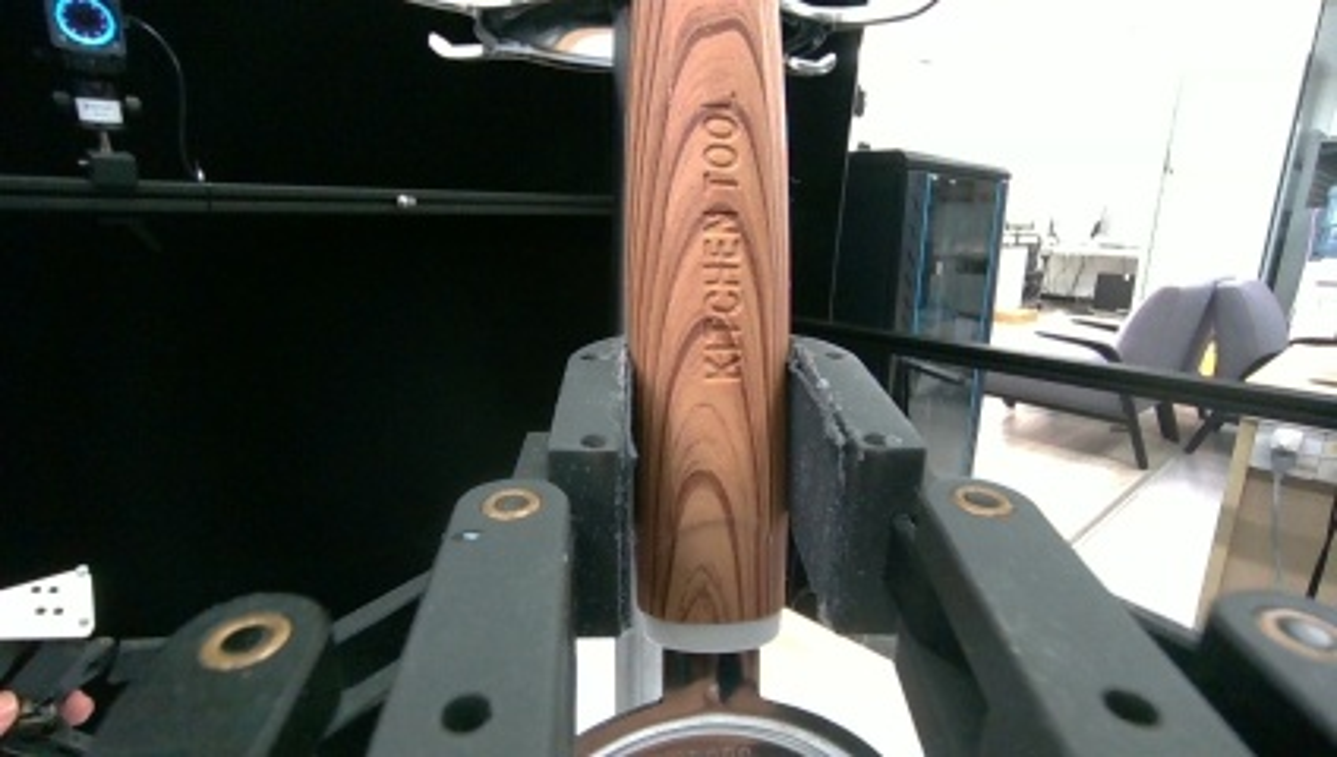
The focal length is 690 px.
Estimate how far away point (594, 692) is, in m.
0.512
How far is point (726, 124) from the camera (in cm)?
9.4
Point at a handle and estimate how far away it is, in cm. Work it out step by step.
Position in the image: (707, 168)
Edge pixels: (629, 326), (786, 326)
Size in pixels = 786 - 629 = 157 px
Physical size ≈ 2.2 cm
Depth = focal length * physical size / size in pixels = 690 * 2.2 / 157 = 9.7 cm
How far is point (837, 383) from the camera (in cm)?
9.0
